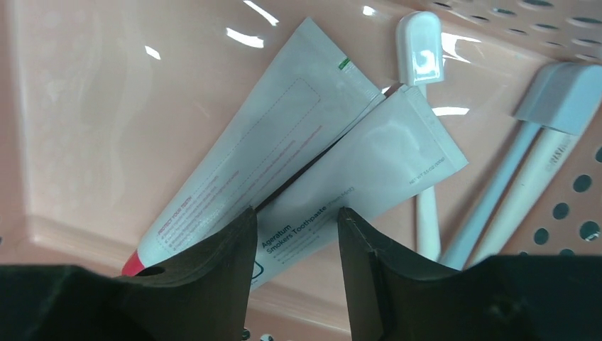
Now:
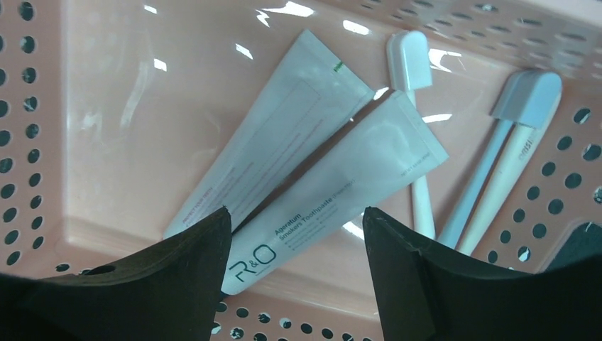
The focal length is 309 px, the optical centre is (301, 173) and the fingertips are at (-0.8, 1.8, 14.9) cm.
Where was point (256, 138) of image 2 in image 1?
[243, 143]
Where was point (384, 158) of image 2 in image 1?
[390, 164]
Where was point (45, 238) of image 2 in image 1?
[4, 237]
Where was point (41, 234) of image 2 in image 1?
[1, 232]
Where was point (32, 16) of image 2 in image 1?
out of view
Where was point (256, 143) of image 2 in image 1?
[244, 148]
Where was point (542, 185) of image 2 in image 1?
[573, 203]
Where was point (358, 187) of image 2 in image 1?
[358, 195]
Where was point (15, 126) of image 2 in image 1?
out of view
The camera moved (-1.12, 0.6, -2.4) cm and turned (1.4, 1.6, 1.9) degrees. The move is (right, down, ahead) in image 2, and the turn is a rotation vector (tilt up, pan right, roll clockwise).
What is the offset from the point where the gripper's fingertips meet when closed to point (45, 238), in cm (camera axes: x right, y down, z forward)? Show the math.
In image 1: (4, 237)
Lens distortion: small
Without the rotation = (4, 237) rotated by (-1.4, -1.6, -1.9) degrees = (-12, 257)
Parallax in x = -12 - 45 = -57 px
Pixels from centre = -12 - 301 = -313 px
Depth = (focal length * move right - pixels from centre * move ahead) / parallax = (309 * (-1.12) - (-313) * (-2.4)) / (-57) = (-346.08 - 751.2) / (-57) = -1097.28 / (-57) = 19.3 cm
Right of the camera: about -16.3 cm
Down from the camera: about 4.1 cm
Offset = (right, down, depth) - fingertips = (-16.3, 4.1, 19.3) - (-0.8, 1.8, 14.9) = (-15.5, 2.3, 4.4) cm
Is that point where the fingertips would close? no
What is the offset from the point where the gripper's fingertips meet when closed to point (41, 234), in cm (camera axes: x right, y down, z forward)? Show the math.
In image 1: (1, 232)
Lens distortion: small
Without the rotation = (1, 232) rotated by (-1.4, -1.6, -1.9) degrees = (-16, 252)
Parallax in x = -16 - 41 = -57 px
Pixels from centre = -16 - 301 = -317 px
Depth = (focal length * move right - pixels from centre * move ahead) / parallax = (309 * (-1.12) - (-317) * (-2.4)) / (-57) = (-346.08 - 760.8) / (-57) = -1106.88 / (-57) = 19.4 cm
Right of the camera: about -16.6 cm
Down from the camera: about 3.9 cm
Offset = (right, down, depth) - fingertips = (-16.6, 3.9, 19.4) - (-0.8, 1.8, 14.9) = (-15.8, 2.1, 4.5) cm
Is that point where the fingertips would close? no
